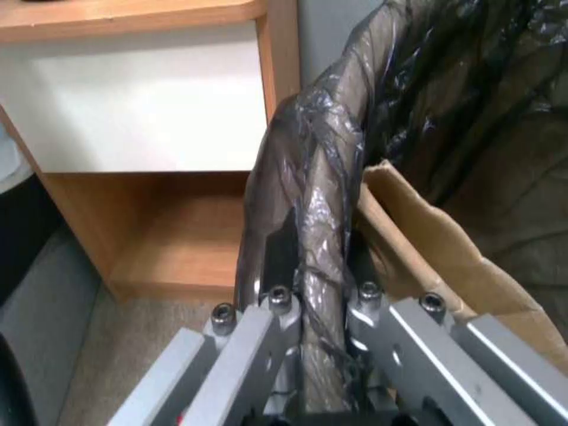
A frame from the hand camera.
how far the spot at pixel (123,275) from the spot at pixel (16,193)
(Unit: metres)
It comes to 0.245 metres.
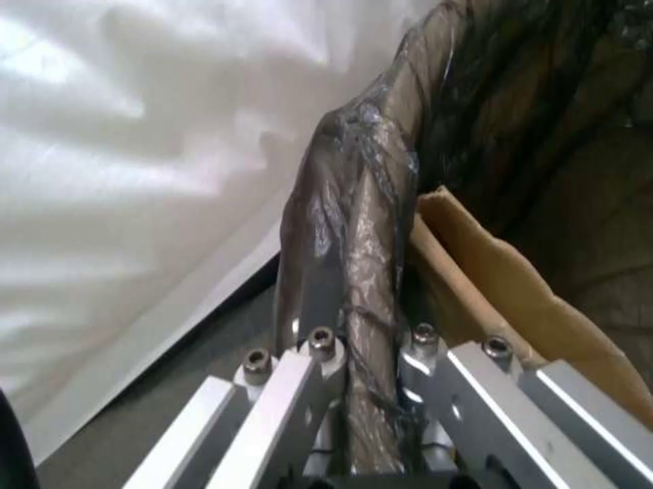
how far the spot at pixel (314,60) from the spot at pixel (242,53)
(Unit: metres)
It comes to 0.057 metres.
